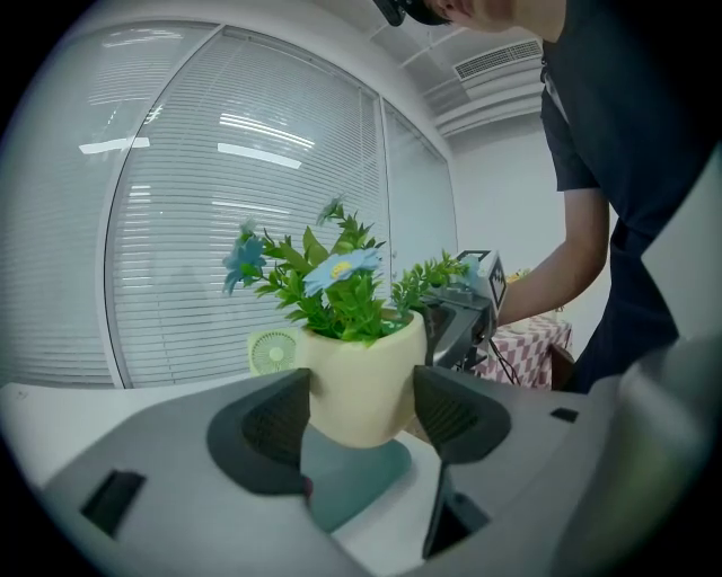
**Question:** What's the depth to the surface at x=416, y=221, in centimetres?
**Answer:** Approx. 81.6 cm

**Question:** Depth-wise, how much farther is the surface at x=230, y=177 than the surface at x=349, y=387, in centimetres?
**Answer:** Approx. 25.1 cm

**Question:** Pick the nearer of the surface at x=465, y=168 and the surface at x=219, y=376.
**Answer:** The surface at x=219, y=376

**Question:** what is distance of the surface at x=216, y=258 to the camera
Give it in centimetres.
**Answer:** Approx. 33.6 cm

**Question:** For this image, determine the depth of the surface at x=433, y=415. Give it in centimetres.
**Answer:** Approx. 6.6 cm

